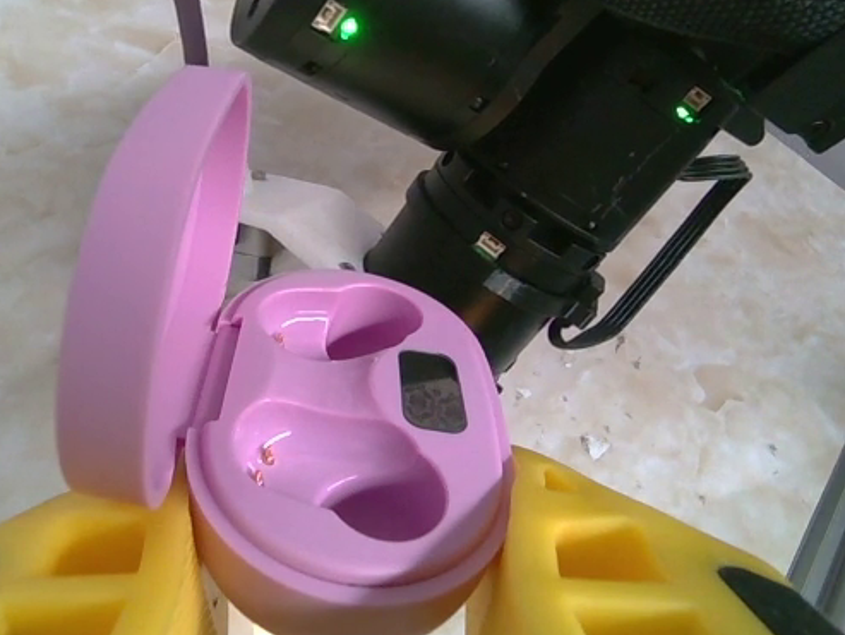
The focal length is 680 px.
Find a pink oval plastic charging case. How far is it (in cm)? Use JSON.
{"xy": [329, 402], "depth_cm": 8.5}
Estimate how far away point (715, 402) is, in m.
0.384
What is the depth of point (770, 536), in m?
0.335
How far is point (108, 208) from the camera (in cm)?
6.2
